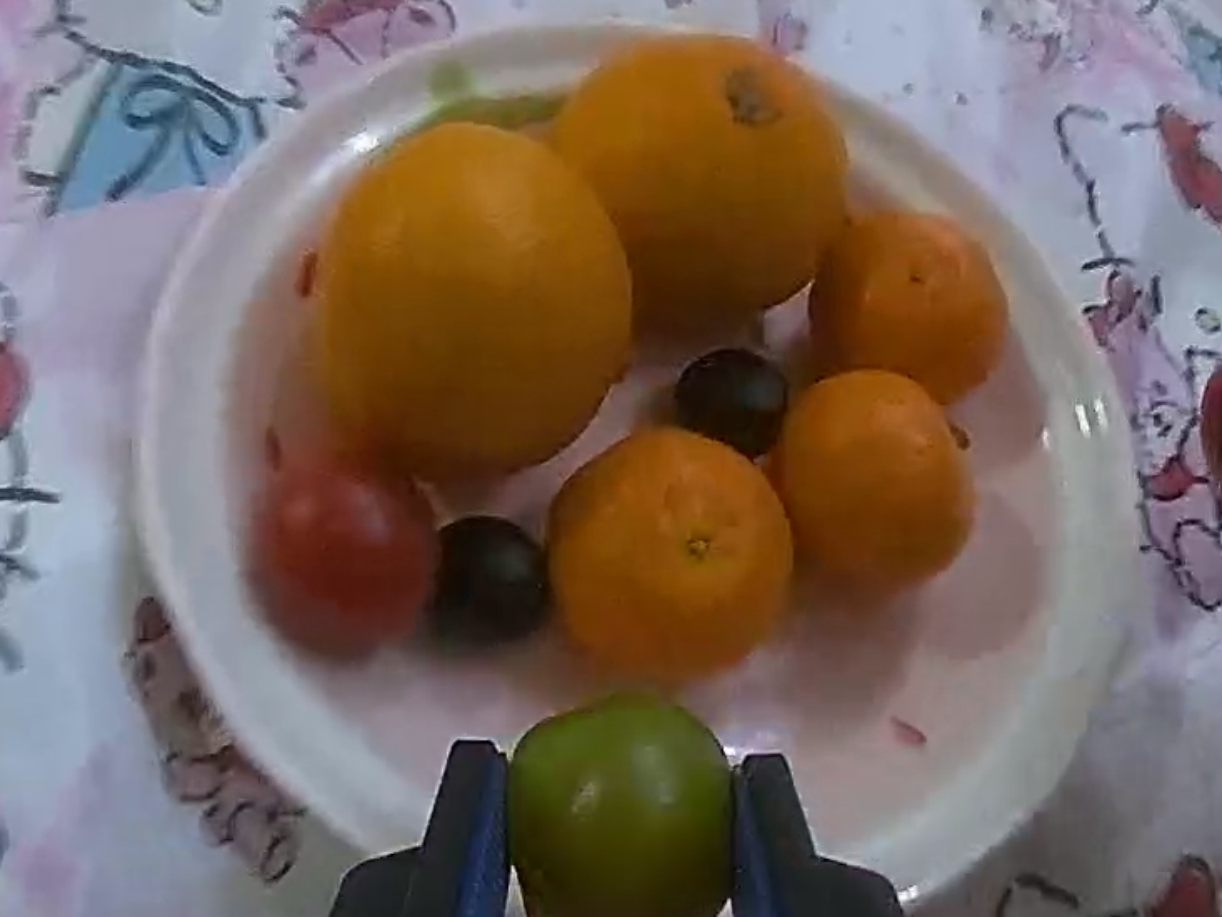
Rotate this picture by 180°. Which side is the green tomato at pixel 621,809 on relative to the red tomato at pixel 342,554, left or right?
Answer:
Left.
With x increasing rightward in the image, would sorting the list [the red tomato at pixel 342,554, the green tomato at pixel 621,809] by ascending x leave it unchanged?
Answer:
Yes.
